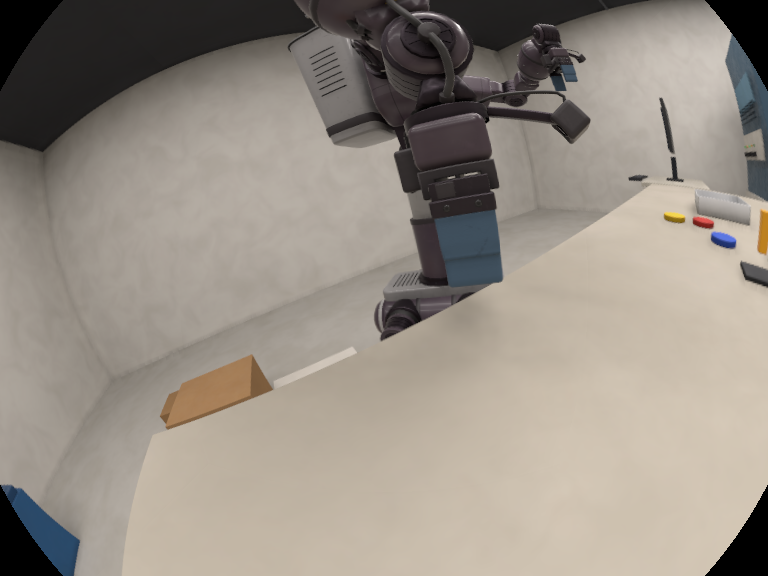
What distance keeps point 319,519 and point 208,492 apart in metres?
0.09

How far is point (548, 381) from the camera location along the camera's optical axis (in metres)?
0.14

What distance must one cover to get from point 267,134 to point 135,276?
2.30 m

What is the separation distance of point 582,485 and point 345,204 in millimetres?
3195

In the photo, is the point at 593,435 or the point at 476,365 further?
the point at 476,365

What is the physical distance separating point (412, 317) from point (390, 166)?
2.85 meters

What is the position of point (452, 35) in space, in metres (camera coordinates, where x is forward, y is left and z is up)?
(0.117, -0.048, 0.178)

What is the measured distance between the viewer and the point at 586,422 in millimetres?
103

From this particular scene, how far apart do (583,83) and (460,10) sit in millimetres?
2295

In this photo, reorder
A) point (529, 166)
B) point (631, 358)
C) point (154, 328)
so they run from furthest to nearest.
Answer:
point (529, 166), point (154, 328), point (631, 358)

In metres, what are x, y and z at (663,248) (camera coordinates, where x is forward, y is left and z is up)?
(0.229, -0.431, 0.061)

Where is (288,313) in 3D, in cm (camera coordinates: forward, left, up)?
(267.6, 103.3, -27.6)

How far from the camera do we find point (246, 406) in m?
0.20

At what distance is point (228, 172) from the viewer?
234.3 cm

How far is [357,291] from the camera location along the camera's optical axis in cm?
274.7

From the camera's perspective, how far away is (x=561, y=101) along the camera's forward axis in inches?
116.59

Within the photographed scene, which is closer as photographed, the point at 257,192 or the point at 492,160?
the point at 492,160

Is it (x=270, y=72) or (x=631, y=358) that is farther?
(x=270, y=72)

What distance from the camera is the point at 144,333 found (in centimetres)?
222.5

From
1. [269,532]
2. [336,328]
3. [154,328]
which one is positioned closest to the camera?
[269,532]

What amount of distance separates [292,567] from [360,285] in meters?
2.85

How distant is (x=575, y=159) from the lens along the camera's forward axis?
3.33 m

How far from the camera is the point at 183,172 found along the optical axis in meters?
2.10
